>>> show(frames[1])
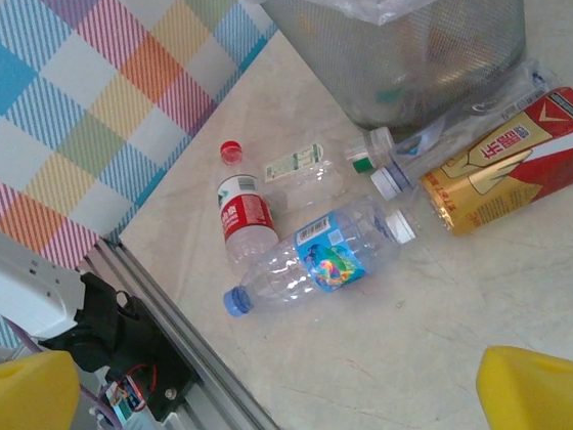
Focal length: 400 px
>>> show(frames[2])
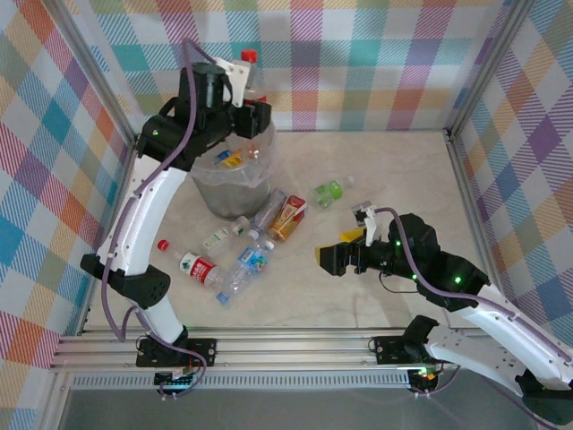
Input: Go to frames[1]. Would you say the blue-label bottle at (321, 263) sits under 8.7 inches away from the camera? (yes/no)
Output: No.
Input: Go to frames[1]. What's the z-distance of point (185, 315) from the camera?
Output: Looks like 20.8 inches.
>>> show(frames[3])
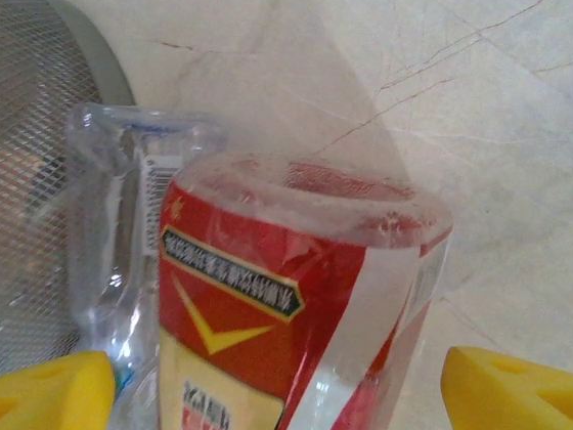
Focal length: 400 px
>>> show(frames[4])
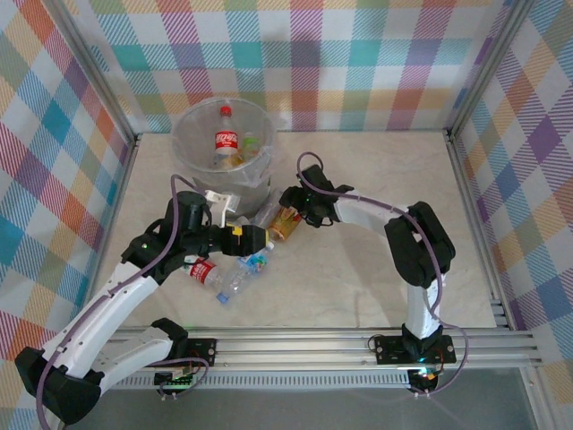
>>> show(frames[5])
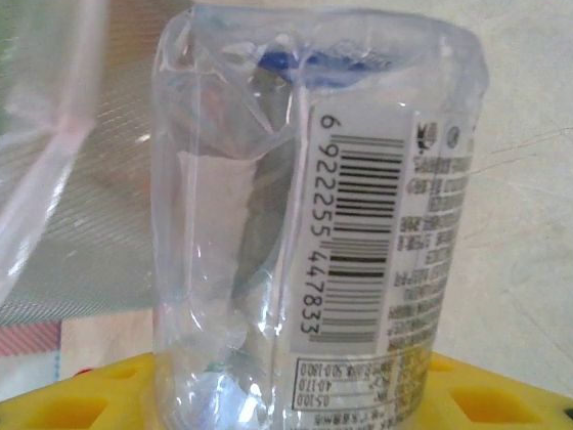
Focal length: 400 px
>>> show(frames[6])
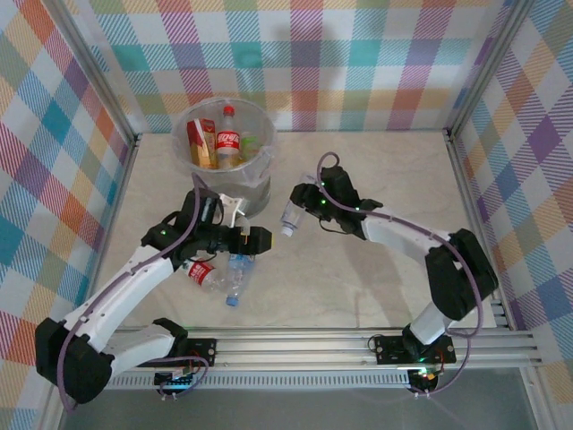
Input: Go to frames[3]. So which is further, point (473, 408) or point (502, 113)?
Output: Point (502, 113).
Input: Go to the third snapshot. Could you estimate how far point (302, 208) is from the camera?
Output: Maybe 3.1 inches.
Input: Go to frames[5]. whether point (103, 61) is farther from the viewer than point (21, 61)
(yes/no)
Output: Yes.
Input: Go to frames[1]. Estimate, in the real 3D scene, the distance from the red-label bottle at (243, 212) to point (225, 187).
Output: approx 2.2 inches
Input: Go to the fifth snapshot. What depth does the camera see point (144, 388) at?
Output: I'd say 2.8 inches.
